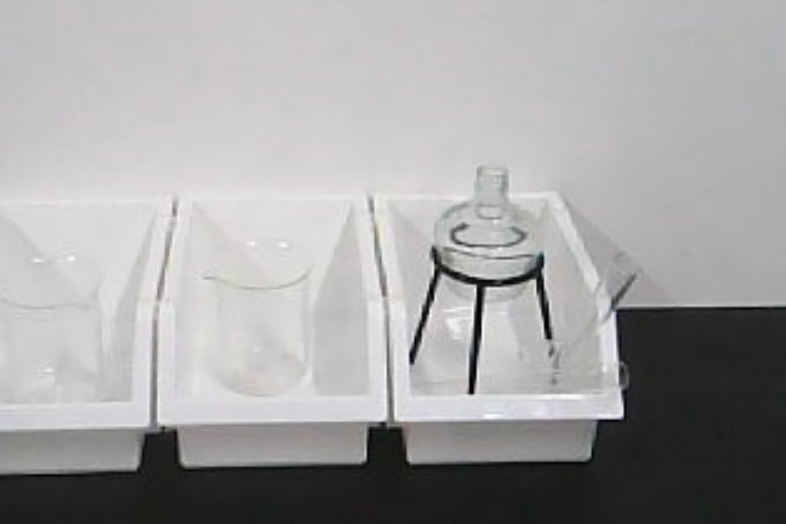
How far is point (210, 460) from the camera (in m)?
0.849
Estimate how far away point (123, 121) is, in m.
0.968
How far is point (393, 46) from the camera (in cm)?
95.7
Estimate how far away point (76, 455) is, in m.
0.837
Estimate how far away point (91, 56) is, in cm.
94.5
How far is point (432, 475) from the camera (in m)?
0.855
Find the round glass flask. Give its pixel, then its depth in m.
(492, 235), 0.893 m
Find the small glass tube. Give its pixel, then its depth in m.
(605, 310), 0.837 m
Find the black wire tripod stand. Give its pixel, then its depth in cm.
(477, 308), 102.0 cm
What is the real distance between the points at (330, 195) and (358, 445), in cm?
23.7
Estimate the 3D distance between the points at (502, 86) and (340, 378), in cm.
26.2
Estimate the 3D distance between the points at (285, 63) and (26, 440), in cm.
34.5
